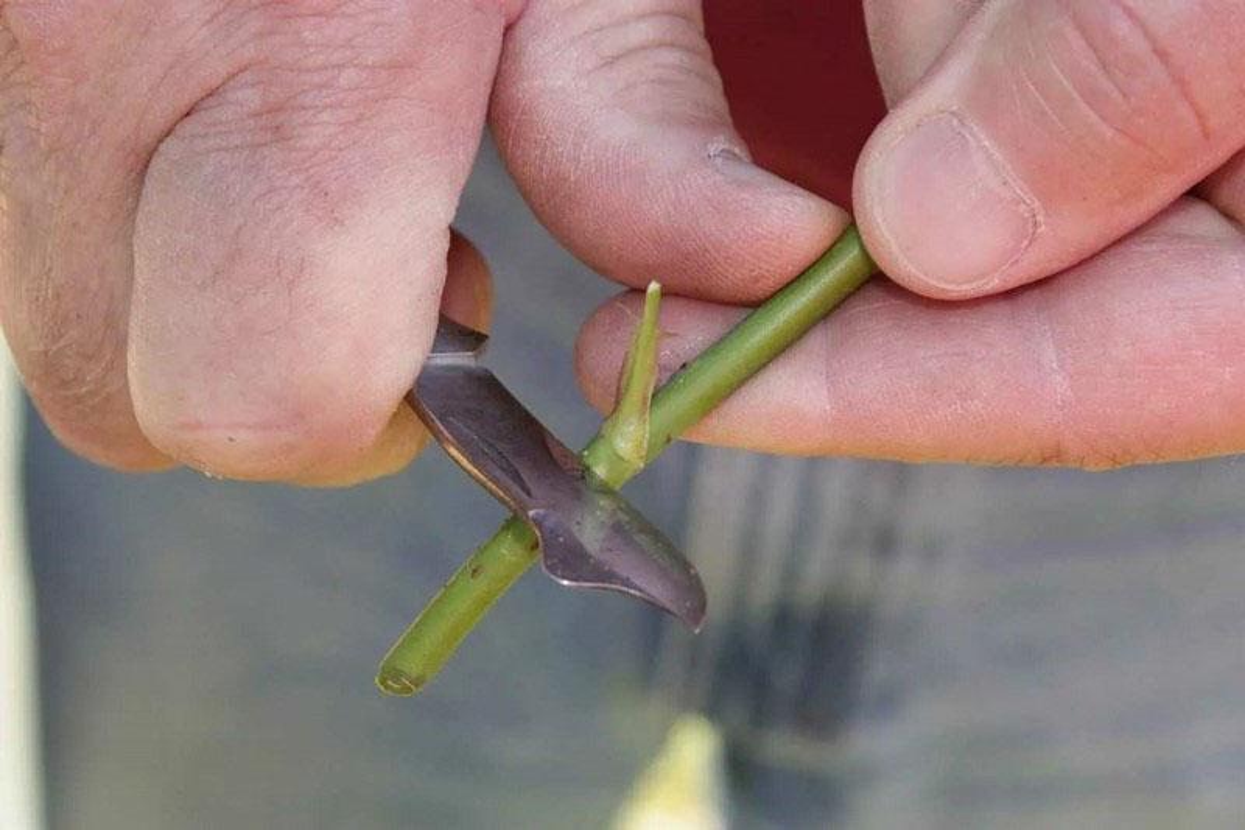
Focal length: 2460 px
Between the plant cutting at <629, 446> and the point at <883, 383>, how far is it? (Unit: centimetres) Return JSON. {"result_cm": 3.1}
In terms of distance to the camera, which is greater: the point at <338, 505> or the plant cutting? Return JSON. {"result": "point at <338, 505>"}
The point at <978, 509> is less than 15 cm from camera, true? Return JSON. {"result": false}
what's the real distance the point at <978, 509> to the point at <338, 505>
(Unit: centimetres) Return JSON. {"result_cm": 9.5}
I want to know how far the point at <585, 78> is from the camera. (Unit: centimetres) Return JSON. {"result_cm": 26.8}
